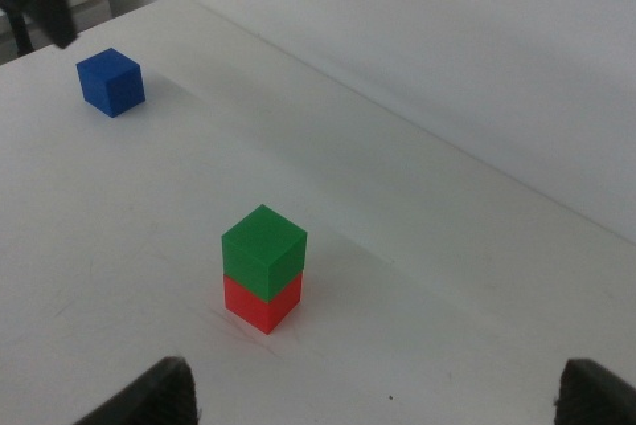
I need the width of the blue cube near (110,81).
7.5 centimetres
